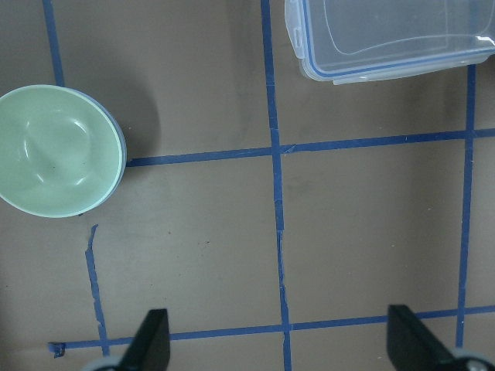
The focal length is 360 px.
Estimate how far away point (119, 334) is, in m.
0.481
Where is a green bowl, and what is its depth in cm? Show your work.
Location: (63, 144)
Edge pixels: (63, 87), (63, 216)
Size in pixels = 216 - 87 = 129 px
Real size: about 13.5 cm
Depth = focal length * real size / size in pixels = 360 * 13.5 / 129 = 37.7 cm
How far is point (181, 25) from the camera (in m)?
0.405
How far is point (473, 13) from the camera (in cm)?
33.5
